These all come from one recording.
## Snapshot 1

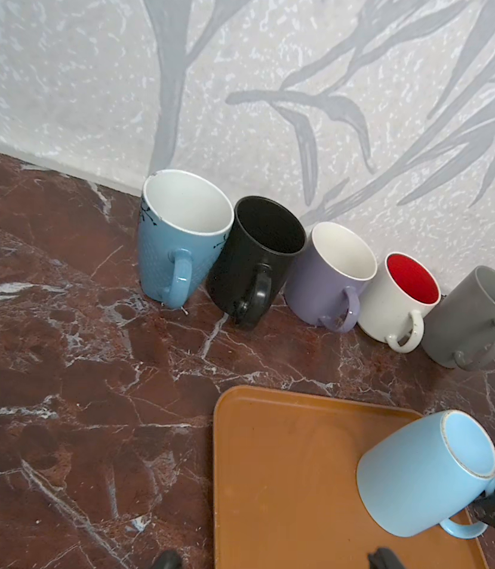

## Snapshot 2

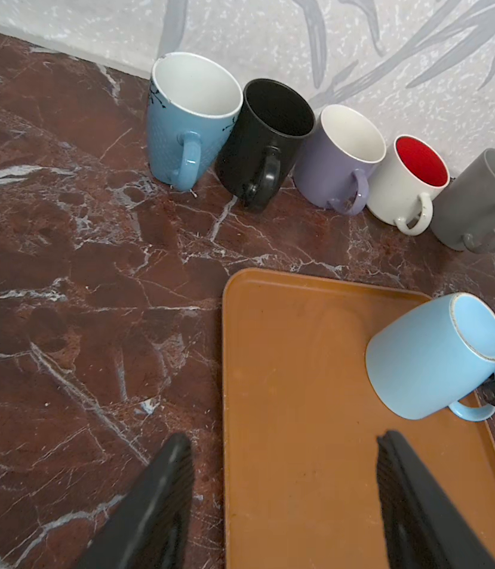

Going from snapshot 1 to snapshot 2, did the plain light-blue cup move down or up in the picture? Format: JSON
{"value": "up"}
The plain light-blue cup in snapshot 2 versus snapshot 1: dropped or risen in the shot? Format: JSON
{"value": "risen"}
